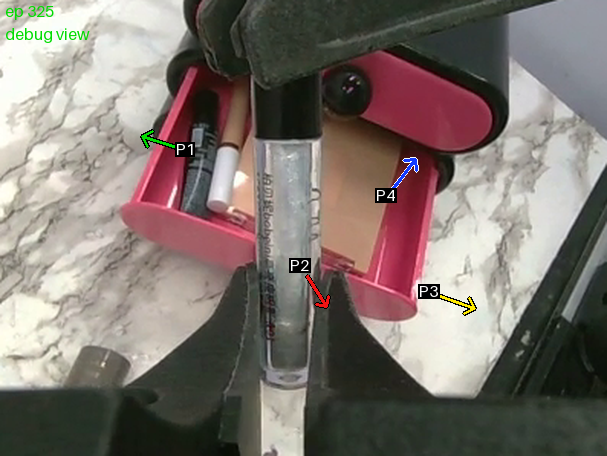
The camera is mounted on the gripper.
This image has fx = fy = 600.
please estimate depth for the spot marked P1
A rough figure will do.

18in.

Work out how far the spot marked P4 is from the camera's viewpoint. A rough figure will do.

16in.

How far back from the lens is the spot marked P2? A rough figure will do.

5in.

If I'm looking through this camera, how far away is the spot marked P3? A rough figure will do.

19in.

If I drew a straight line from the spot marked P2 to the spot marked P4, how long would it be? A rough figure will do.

12in.

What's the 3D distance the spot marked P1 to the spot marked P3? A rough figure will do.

12in.

